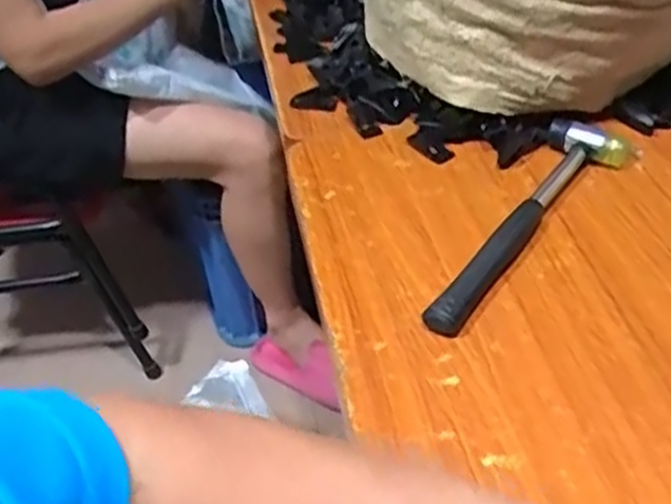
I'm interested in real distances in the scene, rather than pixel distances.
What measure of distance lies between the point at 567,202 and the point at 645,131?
120mm

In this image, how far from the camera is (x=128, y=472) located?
26.7cm

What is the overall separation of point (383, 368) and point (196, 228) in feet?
2.460

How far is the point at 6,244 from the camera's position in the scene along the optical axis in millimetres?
1096

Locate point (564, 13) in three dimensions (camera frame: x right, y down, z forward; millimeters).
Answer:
(163, -170, 559)

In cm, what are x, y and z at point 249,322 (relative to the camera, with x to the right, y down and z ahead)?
(-14.0, 11.5, 128.6)

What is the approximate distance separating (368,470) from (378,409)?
0.491ft

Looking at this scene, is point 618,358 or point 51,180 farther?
point 51,180

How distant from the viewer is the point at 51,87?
94.9 centimetres

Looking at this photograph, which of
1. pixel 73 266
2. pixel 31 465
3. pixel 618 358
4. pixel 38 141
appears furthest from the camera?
pixel 73 266

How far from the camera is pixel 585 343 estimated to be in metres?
0.473

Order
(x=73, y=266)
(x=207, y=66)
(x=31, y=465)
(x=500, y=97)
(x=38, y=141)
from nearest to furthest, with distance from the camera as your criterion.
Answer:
(x=31, y=465), (x=500, y=97), (x=38, y=141), (x=73, y=266), (x=207, y=66)

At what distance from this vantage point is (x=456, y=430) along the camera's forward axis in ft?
1.412

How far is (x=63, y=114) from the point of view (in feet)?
3.193

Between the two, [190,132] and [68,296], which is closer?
[190,132]

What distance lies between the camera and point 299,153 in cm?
64.4

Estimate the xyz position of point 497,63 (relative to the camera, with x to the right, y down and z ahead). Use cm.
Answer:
(12.3, -14.3, 59.9)

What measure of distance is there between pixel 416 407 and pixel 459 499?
0.152m

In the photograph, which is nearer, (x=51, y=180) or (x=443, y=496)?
(x=443, y=496)

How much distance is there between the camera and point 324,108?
70.3 cm

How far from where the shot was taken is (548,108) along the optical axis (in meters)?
0.618

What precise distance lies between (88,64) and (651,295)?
0.730 m

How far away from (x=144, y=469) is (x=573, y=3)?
444mm
